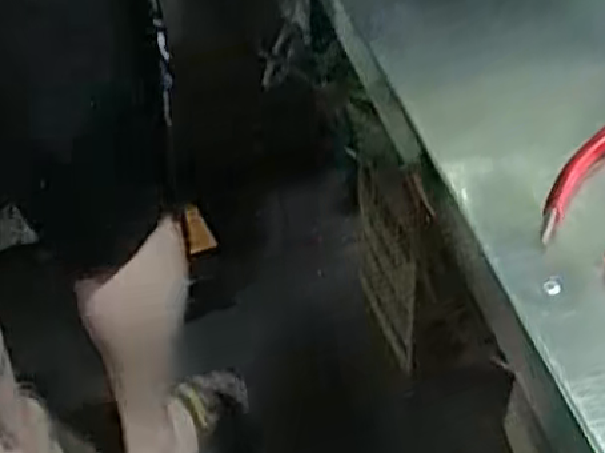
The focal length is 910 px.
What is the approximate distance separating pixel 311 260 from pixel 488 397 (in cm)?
46.8

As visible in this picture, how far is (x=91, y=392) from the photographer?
1.171 metres

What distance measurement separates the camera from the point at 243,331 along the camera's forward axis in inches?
61.37

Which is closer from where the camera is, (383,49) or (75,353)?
(75,353)

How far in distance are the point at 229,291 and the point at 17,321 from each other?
484mm

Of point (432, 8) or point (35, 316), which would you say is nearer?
point (35, 316)

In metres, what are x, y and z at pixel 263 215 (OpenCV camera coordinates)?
(-0.067, -0.019, 1.545)

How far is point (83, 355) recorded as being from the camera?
114.8 cm

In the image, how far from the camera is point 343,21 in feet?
4.551

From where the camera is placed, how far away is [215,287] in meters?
1.523

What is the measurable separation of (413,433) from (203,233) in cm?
47.2

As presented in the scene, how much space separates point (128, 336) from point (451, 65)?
0.683 m

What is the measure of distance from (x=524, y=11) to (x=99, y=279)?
0.693m

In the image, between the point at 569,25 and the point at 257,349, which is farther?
the point at 257,349

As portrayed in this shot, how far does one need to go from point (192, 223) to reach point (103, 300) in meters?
0.367

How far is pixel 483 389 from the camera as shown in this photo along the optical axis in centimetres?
118.6

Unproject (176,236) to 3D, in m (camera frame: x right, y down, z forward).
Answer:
(-0.142, 0.011, 1.018)

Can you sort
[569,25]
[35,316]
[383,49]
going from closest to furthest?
[35,316], [569,25], [383,49]

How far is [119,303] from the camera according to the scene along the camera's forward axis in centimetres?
107.0

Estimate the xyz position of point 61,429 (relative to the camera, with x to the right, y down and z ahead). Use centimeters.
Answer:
(-32.0, 27.0, 118.5)

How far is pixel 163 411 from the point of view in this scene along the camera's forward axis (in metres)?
1.190

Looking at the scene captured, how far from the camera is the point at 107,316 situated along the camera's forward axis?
108.3 cm

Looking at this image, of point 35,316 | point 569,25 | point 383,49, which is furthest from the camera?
point 383,49
